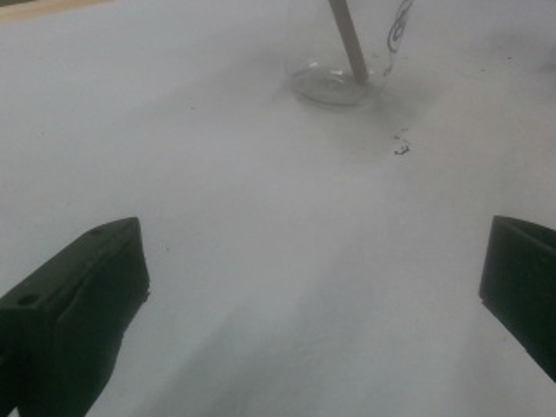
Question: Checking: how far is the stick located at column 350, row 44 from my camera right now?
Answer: 0.214 m

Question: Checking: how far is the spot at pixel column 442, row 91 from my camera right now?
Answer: 0.279 m

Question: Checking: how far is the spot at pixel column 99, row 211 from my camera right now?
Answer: 0.172 m

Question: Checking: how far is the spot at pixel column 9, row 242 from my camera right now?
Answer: 0.157 m

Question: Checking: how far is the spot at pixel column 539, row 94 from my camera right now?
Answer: 0.289 m

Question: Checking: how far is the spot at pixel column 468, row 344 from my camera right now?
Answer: 0.142 m

